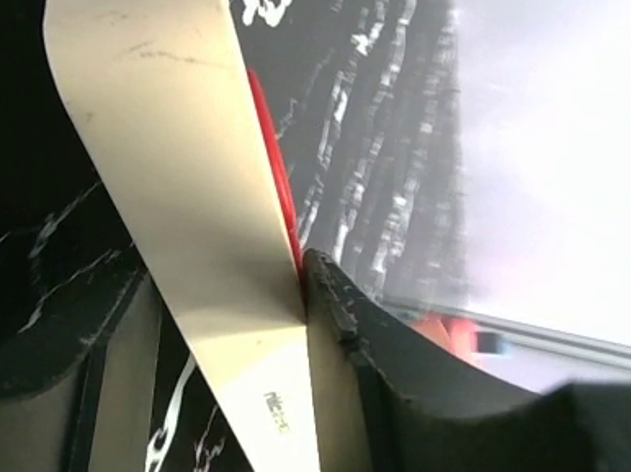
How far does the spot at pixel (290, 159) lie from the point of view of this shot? Approximately 25.0 cm.
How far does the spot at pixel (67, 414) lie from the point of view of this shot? Approximately 6.9 cm.
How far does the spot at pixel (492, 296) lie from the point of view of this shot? Approximately 100.2 cm.
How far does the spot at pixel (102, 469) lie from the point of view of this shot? Approximately 8.3 cm.
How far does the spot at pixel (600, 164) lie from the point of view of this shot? Approximately 65.5 cm.
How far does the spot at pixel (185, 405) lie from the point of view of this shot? Approximately 20.3 cm.
